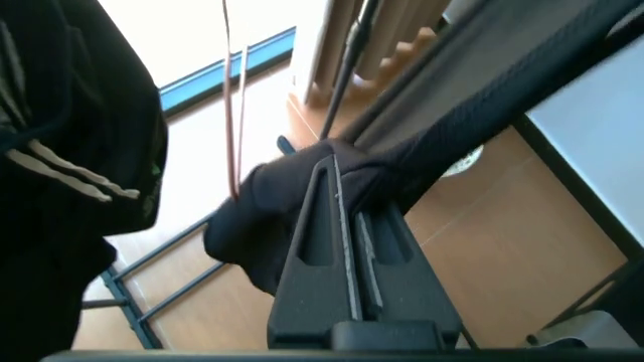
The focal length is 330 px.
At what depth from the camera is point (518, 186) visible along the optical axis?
134.5 centimetres

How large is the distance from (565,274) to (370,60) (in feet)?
3.664

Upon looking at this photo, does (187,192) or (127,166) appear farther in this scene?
(187,192)

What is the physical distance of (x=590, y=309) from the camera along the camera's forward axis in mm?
373

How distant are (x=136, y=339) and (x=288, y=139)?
83.7 cm

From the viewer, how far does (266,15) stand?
4.357 feet

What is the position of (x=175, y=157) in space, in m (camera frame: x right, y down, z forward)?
(-0.525, -0.089, 1.207)

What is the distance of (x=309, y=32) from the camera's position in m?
1.014

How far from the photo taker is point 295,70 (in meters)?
1.262

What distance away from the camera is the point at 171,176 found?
118.3 cm

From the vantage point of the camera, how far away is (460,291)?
1178 mm

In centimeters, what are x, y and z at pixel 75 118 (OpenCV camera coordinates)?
(-24.2, -6.3, 32.5)

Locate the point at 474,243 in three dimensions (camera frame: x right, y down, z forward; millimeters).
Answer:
(595, 238, 1243)

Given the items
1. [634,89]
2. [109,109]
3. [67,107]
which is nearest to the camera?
[67,107]

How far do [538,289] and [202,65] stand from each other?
5.077ft

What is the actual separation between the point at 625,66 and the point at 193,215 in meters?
1.485

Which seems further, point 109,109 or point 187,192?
point 187,192

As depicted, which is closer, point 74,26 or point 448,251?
point 74,26

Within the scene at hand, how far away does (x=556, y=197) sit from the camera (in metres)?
1.348

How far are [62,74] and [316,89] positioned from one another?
3.754 ft

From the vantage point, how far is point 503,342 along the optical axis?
1147mm

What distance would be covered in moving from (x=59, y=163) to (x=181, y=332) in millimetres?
910

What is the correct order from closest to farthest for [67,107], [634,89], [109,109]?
[67,107] → [109,109] → [634,89]
